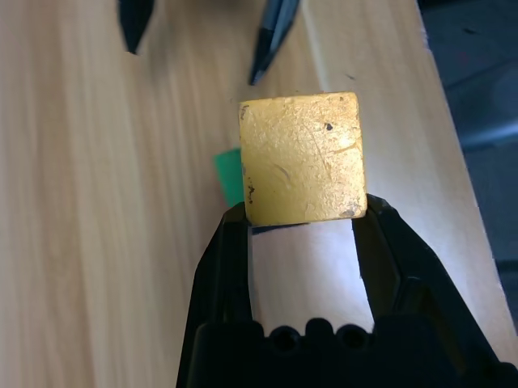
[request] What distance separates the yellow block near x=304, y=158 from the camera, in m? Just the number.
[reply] 0.098
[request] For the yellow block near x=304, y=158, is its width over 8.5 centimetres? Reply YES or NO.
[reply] NO
